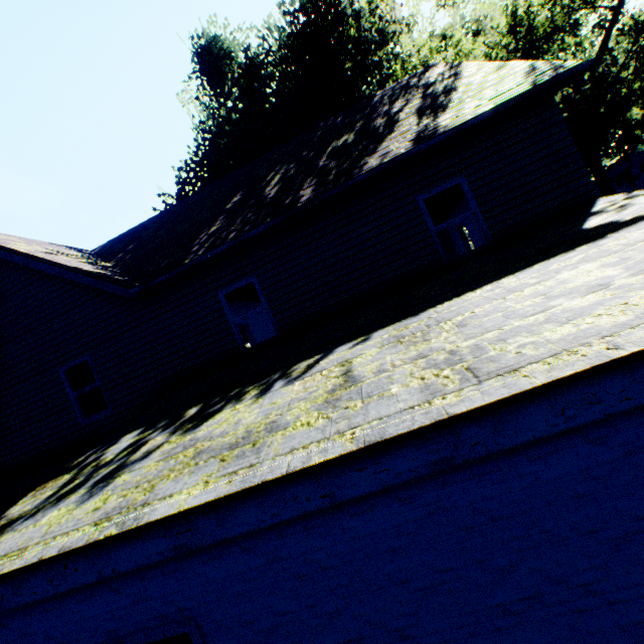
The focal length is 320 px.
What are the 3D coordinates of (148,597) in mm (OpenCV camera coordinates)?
(-1429, 2265, 2650)

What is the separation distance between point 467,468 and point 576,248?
3494 millimetres

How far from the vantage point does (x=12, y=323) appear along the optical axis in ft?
28.8

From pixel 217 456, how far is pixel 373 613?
67.7 inches

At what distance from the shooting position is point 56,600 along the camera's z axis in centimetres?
281

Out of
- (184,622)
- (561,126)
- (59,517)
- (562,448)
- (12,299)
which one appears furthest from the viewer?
(12,299)

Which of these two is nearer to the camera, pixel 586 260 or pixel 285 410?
pixel 285 410

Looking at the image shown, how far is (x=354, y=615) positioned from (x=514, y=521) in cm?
135

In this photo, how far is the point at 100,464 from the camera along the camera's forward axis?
4.36 metres

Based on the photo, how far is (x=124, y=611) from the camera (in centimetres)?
270

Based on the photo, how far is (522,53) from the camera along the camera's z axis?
45.4 ft

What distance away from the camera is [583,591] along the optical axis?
2100 millimetres

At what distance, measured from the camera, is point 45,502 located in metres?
3.87

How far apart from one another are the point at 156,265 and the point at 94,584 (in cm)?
723

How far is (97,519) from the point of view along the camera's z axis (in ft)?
9.33

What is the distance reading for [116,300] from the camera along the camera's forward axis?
27.0ft

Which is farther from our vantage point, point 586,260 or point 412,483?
point 586,260

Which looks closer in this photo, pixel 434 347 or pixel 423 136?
pixel 434 347

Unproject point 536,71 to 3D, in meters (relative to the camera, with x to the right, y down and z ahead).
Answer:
(4.44, -5.16, 6.65)

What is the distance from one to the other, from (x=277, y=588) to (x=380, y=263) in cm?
593

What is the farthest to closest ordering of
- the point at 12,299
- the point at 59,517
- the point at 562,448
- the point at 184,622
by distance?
1. the point at 12,299
2. the point at 59,517
3. the point at 184,622
4. the point at 562,448

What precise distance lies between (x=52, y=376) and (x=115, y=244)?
21.1 feet

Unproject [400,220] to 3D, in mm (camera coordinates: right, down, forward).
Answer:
(1710, -2190, 6973)
